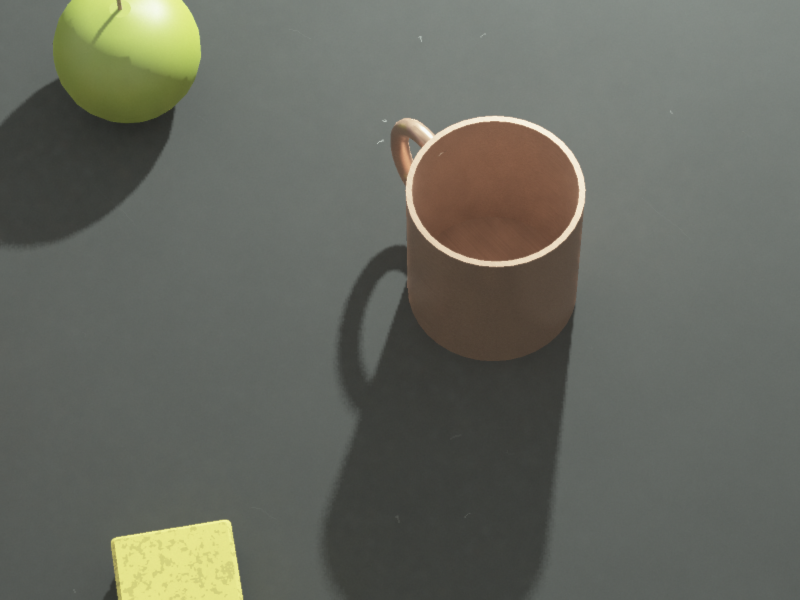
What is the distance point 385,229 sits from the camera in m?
1.45

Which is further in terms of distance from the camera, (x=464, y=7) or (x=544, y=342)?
(x=464, y=7)

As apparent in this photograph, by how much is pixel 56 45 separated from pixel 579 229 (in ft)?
1.03

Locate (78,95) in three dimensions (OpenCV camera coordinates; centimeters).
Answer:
(-17.5, -11.1, 145.0)

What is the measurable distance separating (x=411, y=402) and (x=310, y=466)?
64 mm

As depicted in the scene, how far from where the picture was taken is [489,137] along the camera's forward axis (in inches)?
54.43

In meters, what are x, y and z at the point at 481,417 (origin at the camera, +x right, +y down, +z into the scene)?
(0.043, 0.061, 1.390)

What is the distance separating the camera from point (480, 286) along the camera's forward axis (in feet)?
4.41

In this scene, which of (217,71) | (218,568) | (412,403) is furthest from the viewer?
(217,71)

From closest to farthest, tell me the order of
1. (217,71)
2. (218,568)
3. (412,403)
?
(218,568) < (412,403) < (217,71)

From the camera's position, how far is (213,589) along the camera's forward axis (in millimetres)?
1303

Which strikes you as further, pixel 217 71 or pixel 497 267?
pixel 217 71

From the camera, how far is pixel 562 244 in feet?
4.38

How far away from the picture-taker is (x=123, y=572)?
51.52 inches

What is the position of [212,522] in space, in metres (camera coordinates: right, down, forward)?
(-0.093, 0.110, 1.323)

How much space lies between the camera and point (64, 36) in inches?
56.81

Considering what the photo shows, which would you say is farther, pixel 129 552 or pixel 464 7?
pixel 464 7

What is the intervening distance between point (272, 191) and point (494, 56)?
153mm

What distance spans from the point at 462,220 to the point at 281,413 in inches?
5.91

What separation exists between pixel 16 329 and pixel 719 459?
1.240 ft

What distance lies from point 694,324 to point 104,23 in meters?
0.35

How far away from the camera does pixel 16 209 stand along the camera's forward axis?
4.790 ft

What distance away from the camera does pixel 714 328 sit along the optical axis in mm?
1416
